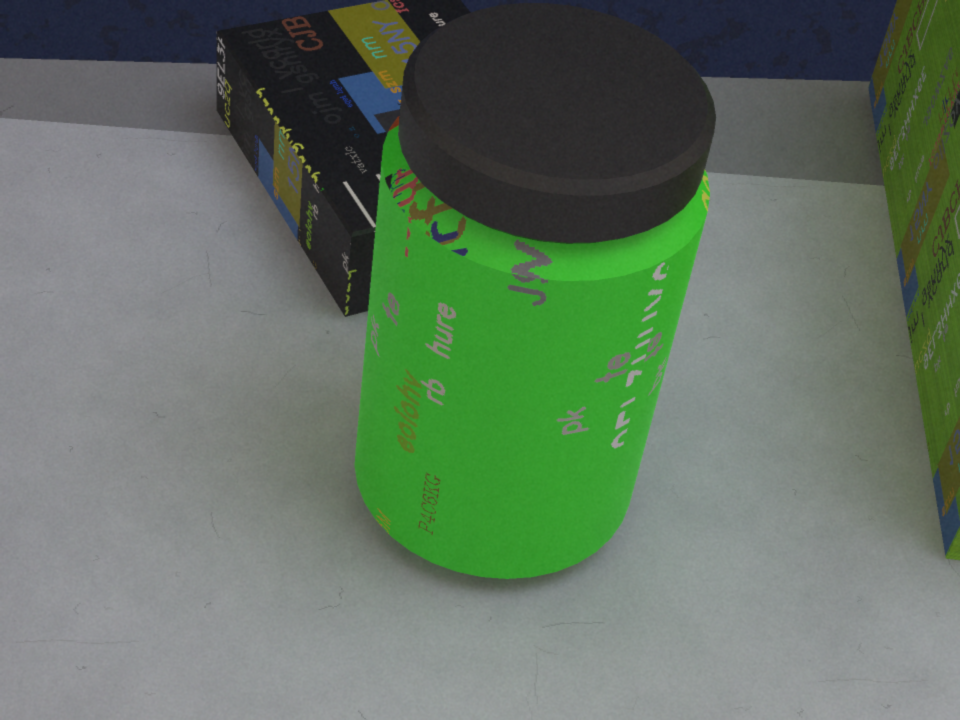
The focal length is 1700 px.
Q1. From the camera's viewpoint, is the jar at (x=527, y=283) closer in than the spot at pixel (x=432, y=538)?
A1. yes

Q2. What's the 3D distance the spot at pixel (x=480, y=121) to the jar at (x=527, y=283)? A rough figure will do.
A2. Going straight from the spot at pixel (x=480, y=121) to the jar at (x=527, y=283) covers 3 centimeters.

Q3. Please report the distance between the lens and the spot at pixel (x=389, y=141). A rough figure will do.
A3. From where the picture was taken, the spot at pixel (x=389, y=141) is about 33 centimeters away.

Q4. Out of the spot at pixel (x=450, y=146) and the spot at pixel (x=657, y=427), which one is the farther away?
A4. Between the spot at pixel (x=657, y=427) and the spot at pixel (x=450, y=146), the one that lies farther from the camera is the spot at pixel (x=657, y=427).

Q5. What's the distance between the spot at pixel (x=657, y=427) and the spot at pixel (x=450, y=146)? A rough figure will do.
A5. The actual distance between the spot at pixel (x=657, y=427) and the spot at pixel (x=450, y=146) is close to 14 centimeters.

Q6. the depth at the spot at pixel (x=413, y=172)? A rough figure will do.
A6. The estimated depth of the spot at pixel (x=413, y=172) from the camera is 32 centimeters.

